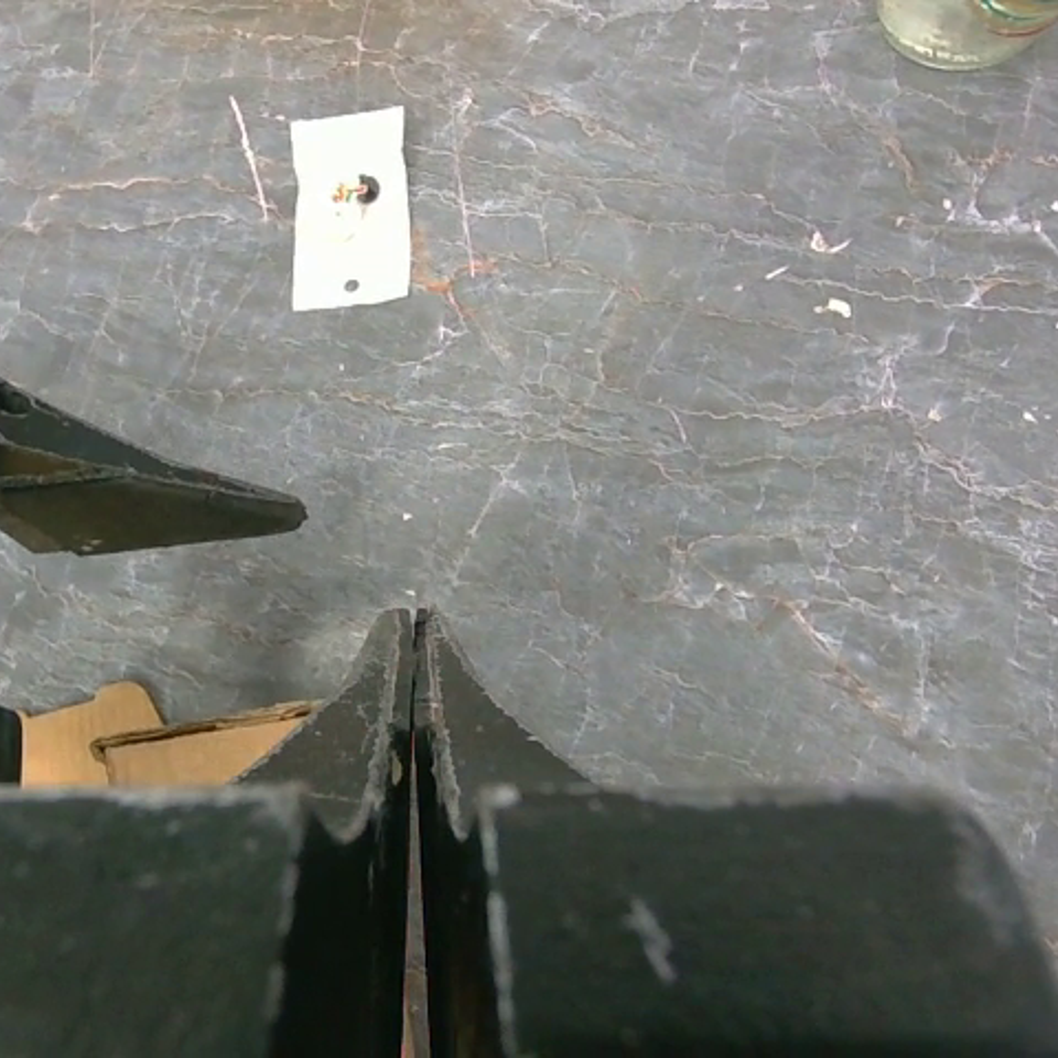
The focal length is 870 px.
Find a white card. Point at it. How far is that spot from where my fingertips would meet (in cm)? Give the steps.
Where the fingertips would meet: pixel (410, 636), depth ≈ 14.9 cm
White card: pixel (351, 241), depth ≈ 32.4 cm
Forward = object depth - fingertip depth = 32.4 - 14.9 = 17.5 cm
Right of the fingertips ≈ -2.5 cm
Down from the fingertips ≈ -12.7 cm
Straight-line distance = √(forward² + right² + down²) = √(17.5² + (-2.5)² + (-12.7)²) = 21.8 cm
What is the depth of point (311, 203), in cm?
32.5
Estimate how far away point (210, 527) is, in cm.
23.0
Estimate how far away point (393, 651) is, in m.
0.123
